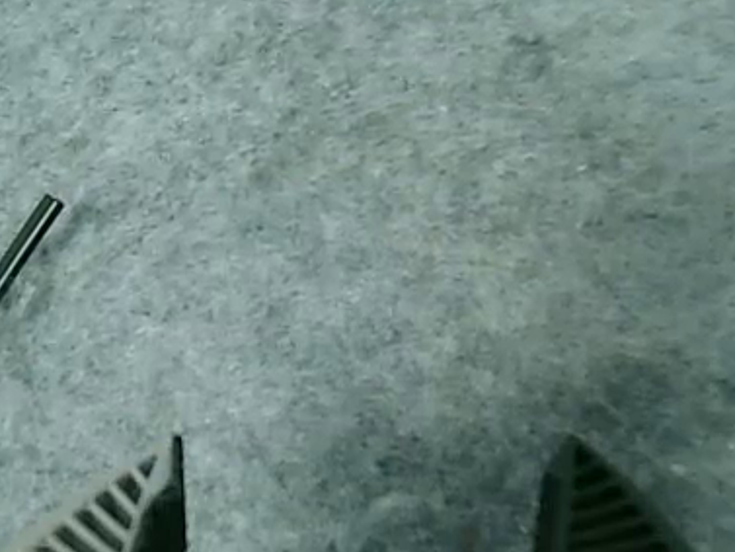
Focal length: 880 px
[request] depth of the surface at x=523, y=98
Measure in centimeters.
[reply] 20.0 centimeters, roughly.
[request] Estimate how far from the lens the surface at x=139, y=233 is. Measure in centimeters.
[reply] Estimated at 20.1 centimeters.
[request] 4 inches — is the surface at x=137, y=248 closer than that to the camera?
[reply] Nope
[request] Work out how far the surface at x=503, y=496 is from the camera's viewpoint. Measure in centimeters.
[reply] It's 16.4 centimeters away.
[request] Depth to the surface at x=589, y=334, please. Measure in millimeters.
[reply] Around 174 millimeters.
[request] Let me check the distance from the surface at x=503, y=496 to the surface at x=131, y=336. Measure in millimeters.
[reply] Just about 86 millimeters.
